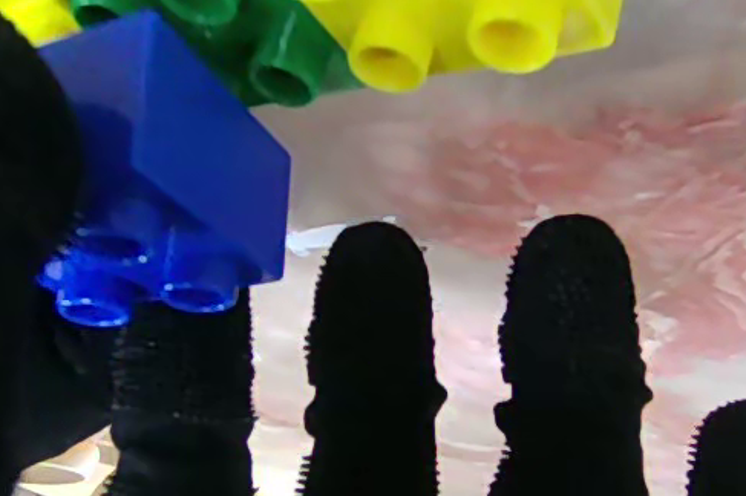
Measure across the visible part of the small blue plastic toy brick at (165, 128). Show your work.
Actual span ≈ 3.5 cm
Opposite edges: (164, 302), (166, 24)
Span in pixels = √((166 − 164)² + (302 − 24)²) = 278 px
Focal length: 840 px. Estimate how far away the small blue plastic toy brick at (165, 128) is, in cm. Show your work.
Distance = focal length × actual span / span in pixels = 840 × 3.5 / 278 = 10.6 cm
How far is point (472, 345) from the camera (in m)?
0.25
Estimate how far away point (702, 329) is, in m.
0.20
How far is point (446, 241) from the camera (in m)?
0.19
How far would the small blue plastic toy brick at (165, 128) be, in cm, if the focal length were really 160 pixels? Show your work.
Distance = focal length × actual span / span in pixels = 160 × 3.5 / 278 = 2.0 cm
